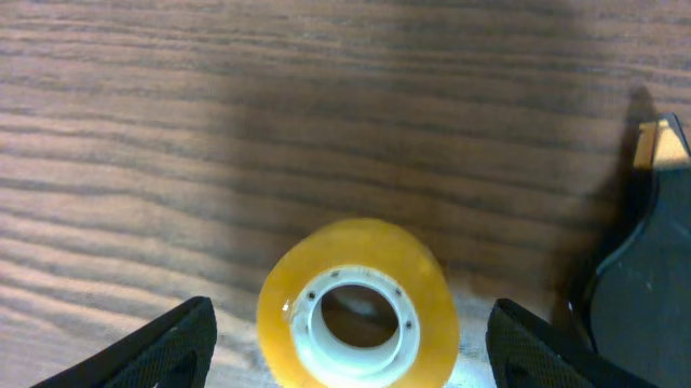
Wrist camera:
point (456, 322) or point (114, 251) in front - point (456, 322)
point (576, 44) to point (473, 24) dist - 3 centimeters
depth to point (511, 195) - 10 centimeters
sensor-to-point (151, 301) distance - 12 centimeters
camera depth of point (576, 44) - 10 centimeters
point (455, 73) camera depth - 10 centimeters
